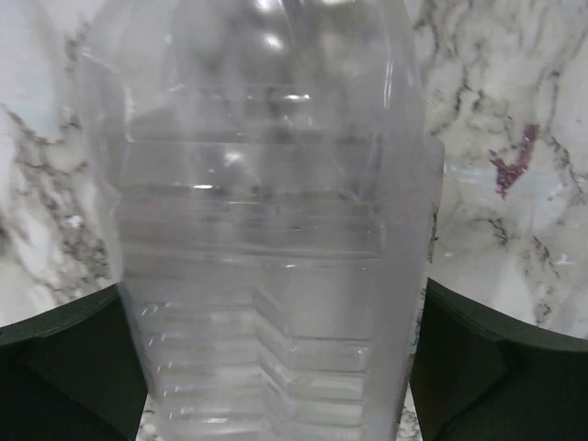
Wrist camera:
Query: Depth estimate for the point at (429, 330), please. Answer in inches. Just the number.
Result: 4.2
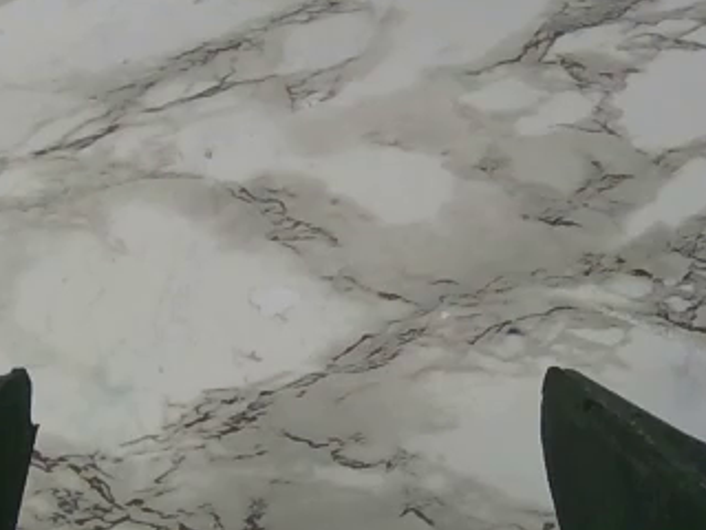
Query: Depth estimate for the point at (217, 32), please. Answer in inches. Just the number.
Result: 12.8
